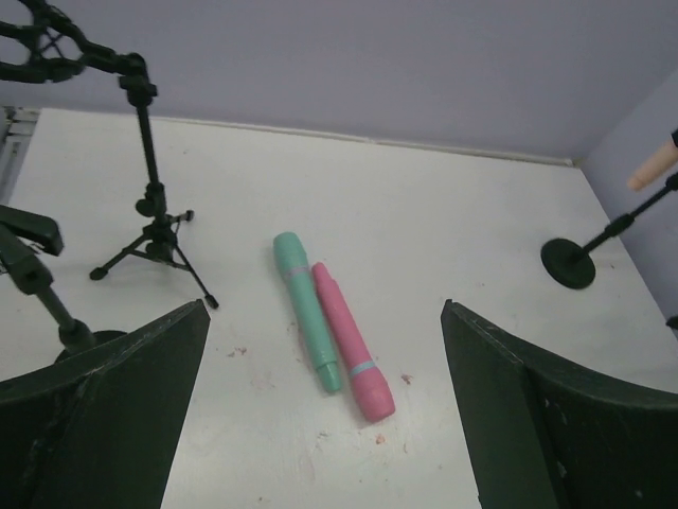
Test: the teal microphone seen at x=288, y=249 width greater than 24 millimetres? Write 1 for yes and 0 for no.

1

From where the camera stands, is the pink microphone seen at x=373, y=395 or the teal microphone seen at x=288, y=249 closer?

The pink microphone

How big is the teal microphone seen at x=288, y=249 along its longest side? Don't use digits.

Two hundred thirty-four millimetres

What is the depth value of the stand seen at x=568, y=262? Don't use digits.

Seven hundred seventy-six millimetres

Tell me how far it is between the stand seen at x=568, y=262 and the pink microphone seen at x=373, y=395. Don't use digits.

Four hundred ninety-four millimetres

